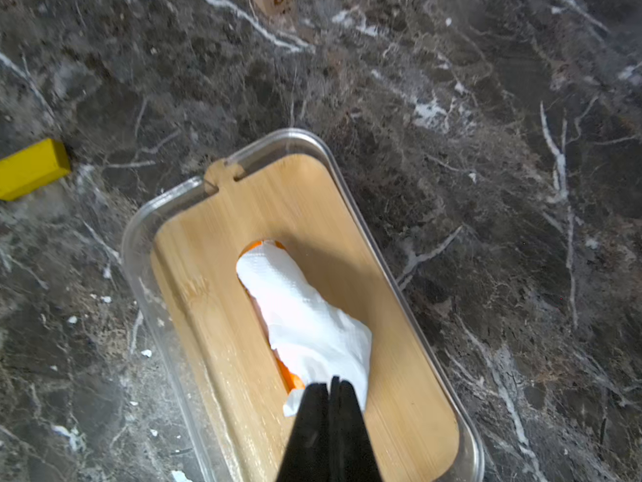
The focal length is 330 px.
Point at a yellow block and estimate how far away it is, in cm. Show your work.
Position in the image: (36, 166)
Opposite edges: (20, 151), (37, 188)
Size in pixels = sqrt((37 - 20)^2 + (188 - 151)^2) = 41 px
Physical size ≈ 3.3 cm
Distance from the camera = focal length * physical size / size in pixels = 330 * 3.3 / 41 = 26.6 cm
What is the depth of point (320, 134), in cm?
28.5
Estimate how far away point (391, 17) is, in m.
0.30
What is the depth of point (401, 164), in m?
0.28
